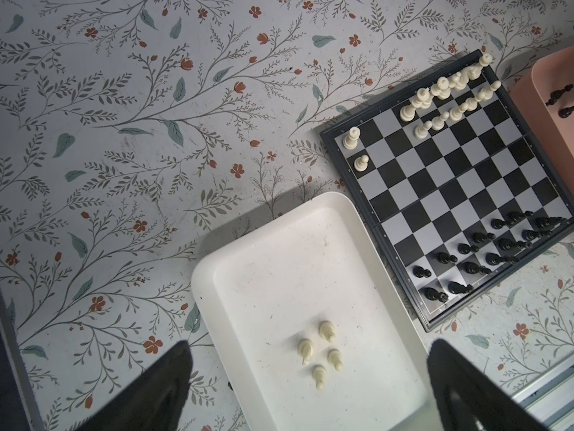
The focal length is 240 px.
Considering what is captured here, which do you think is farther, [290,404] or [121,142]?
[121,142]

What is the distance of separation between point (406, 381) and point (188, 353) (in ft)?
0.908

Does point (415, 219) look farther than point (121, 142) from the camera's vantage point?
No

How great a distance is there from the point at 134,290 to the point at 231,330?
0.391 feet

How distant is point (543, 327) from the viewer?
27.1 cm

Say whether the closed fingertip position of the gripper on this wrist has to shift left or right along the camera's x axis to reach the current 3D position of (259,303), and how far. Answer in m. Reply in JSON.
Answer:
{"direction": "left", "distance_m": 0.038}

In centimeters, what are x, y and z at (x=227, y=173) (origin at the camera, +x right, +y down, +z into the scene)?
(-7.2, -4.9, 31.0)

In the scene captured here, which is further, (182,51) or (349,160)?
(182,51)

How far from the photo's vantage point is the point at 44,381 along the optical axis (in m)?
0.284

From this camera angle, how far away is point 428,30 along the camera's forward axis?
330 mm

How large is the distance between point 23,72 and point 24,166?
11.4 cm

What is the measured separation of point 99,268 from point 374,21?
18.23 inches

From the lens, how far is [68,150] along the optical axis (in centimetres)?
31.9

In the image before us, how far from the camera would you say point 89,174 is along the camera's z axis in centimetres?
31.5

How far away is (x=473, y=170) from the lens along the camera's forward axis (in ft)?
0.915

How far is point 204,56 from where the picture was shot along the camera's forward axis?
33.2cm

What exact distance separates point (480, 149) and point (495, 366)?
0.249 metres

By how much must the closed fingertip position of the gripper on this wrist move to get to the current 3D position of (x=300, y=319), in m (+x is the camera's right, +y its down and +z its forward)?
(0.008, 0.062, 0.186)

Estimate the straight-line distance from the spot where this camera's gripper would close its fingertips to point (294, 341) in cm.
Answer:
20.1

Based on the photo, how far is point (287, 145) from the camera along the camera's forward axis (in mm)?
312

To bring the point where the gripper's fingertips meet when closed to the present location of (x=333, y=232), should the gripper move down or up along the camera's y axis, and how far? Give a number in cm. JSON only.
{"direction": "up", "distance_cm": 3.2}

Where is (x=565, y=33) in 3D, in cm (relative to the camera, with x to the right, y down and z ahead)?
(41.9, -25.6, 32.4)

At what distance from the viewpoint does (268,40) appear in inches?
13.13

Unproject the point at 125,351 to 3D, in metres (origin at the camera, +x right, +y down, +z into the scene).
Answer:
(-0.176, 0.140, 0.285)

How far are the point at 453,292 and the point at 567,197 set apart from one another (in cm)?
19.3
